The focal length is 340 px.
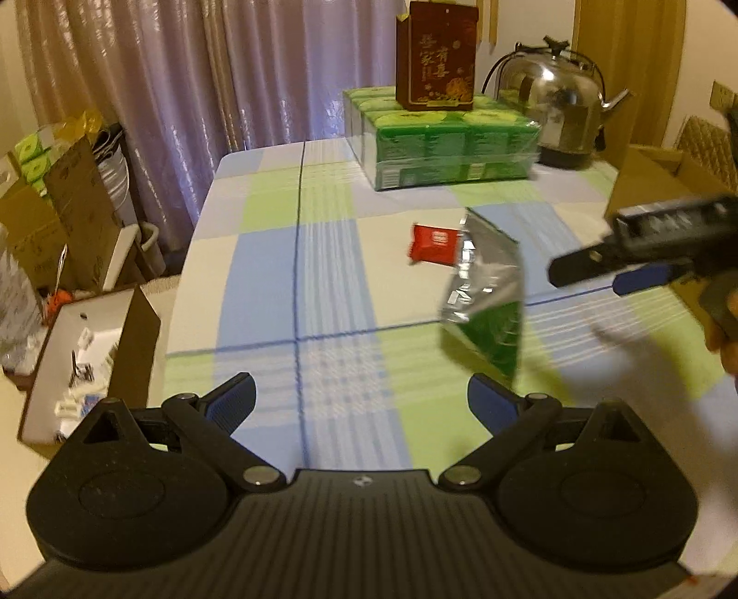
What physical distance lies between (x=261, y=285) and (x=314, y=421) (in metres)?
0.159

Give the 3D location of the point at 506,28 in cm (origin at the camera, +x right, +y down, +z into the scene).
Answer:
(40.7, -75.7, 69.8)

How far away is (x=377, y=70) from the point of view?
3.979 ft

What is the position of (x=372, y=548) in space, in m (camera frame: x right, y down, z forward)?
(0.001, 0.039, 0.043)

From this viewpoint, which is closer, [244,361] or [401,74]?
[244,361]

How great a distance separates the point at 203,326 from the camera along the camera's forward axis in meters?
0.303

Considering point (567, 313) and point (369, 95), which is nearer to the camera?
point (567, 313)

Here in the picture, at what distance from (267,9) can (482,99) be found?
1.007m

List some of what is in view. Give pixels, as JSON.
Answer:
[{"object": "cardboard box", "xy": [664, 180]}]

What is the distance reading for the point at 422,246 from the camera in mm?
348

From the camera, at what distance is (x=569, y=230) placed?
401 mm

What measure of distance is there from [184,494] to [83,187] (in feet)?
3.746

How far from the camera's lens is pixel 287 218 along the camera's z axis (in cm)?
42.1

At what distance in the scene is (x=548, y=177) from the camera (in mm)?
508

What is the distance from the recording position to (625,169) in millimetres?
353

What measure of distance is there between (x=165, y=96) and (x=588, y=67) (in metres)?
1.387

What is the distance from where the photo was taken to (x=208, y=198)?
1.530ft

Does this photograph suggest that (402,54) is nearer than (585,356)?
No
